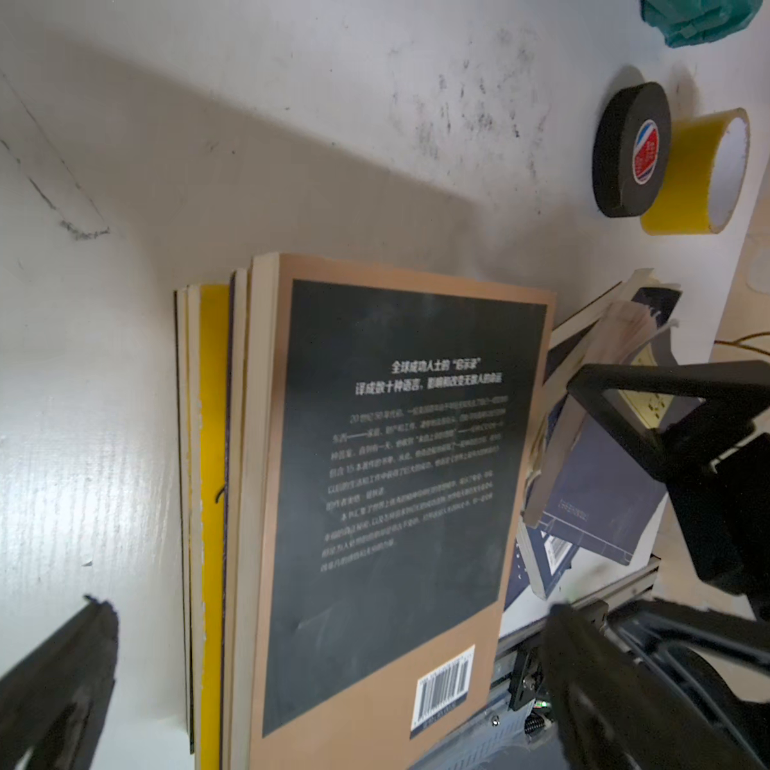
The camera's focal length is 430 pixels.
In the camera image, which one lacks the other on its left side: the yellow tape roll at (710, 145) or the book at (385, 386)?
The book.
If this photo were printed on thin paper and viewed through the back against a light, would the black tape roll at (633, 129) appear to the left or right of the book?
Left.
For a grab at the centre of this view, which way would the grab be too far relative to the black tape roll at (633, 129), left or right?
Left.
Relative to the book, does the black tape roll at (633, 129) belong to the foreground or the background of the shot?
The background.
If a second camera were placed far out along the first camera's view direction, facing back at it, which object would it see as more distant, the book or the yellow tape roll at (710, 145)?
The book.
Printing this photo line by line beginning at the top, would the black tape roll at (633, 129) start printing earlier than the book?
Yes.
